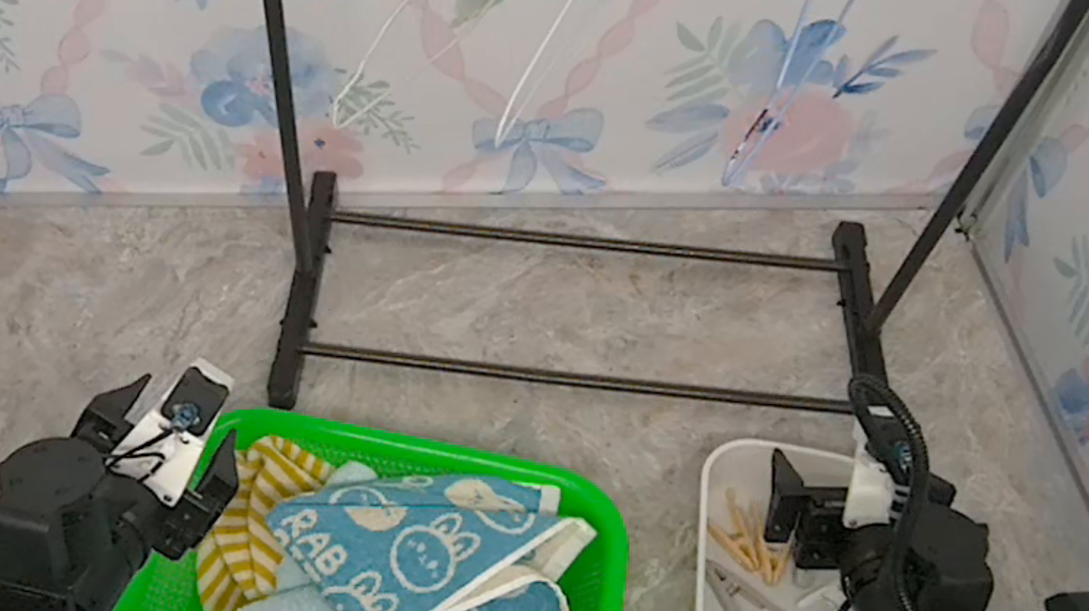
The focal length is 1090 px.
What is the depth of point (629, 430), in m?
1.049
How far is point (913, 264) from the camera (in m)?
1.012
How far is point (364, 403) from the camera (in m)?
1.068
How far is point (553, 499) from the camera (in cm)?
89.3
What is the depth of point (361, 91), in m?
1.167
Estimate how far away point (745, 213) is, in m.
1.239
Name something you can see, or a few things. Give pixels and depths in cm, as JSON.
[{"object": "white wire hanger", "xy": [564, 143], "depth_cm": 121.8}, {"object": "black clothes rack", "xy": [295, 355], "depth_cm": 108.4}]
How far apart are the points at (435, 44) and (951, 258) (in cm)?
61.9
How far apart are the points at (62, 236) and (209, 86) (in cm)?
23.6
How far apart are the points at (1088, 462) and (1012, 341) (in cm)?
15.5
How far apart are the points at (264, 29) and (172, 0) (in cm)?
22.0
